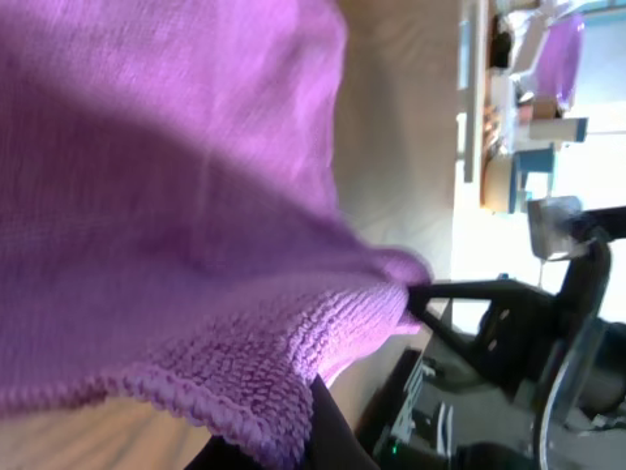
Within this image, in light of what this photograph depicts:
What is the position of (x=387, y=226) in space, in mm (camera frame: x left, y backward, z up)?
(-83, -488, 10)

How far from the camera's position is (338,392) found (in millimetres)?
394

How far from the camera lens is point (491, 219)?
4.251 ft

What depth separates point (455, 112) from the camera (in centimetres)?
83.3

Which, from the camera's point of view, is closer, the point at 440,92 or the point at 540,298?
the point at 540,298

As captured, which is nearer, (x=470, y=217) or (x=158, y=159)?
(x=158, y=159)

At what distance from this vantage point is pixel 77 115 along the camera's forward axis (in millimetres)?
138

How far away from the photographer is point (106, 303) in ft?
0.475

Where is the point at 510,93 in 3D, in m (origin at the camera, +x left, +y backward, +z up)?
(-0.559, -1.248, 0.403)

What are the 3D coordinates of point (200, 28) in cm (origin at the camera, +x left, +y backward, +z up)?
(5.1, -18.6, 9.3)

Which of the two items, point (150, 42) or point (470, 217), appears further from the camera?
point (470, 217)

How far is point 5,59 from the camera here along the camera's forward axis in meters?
0.118

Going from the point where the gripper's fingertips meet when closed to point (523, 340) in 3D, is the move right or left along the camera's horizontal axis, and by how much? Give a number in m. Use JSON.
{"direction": "right", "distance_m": 0.136}

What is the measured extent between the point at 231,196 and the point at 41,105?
0.322ft

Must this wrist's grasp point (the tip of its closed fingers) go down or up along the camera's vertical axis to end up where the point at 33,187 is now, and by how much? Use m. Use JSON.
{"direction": "up", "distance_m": 0.049}

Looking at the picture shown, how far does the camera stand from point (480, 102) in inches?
44.34

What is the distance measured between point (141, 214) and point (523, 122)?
183.1cm

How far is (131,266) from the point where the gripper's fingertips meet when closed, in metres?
0.090

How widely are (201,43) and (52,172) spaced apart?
0.092 m

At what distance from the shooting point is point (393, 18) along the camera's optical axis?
0.446 m

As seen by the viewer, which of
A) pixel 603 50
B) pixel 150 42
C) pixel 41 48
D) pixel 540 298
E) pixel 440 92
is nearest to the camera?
pixel 41 48

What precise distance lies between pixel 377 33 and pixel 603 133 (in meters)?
3.498

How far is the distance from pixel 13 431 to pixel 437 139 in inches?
26.39

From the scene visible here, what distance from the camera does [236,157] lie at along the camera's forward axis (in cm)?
21.5

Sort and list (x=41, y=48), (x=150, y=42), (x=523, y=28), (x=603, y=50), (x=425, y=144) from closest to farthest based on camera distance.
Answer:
1. (x=41, y=48)
2. (x=150, y=42)
3. (x=425, y=144)
4. (x=523, y=28)
5. (x=603, y=50)

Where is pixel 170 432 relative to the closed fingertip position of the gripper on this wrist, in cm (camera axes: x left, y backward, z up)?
(5.9, -10.0, -6.0)

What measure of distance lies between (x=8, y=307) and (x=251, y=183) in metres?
0.131
